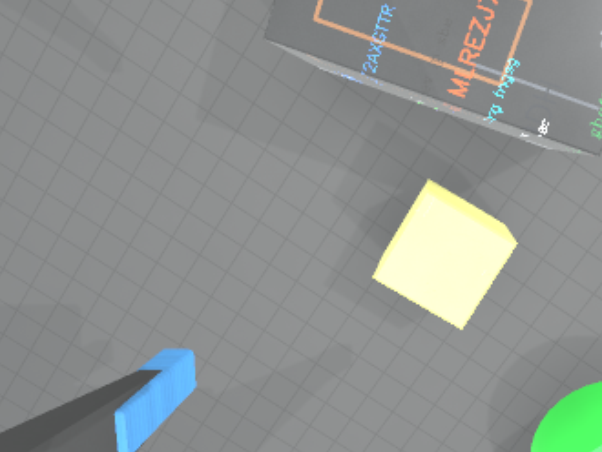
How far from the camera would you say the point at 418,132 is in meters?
0.245

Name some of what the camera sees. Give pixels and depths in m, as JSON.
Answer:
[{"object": "block", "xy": [446, 254], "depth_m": 0.206}]

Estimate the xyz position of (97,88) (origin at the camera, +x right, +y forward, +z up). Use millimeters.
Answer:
(-98, 291, 74)

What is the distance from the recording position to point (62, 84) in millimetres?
296

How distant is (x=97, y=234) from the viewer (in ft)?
1.010

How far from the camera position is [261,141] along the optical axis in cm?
27.0

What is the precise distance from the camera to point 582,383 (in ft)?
0.799

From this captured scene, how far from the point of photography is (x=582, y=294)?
23.4cm

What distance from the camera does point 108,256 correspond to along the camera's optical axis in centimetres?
30.9

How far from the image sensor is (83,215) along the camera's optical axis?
0.308 metres

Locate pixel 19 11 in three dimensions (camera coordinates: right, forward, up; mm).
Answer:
(-135, 294, 112)
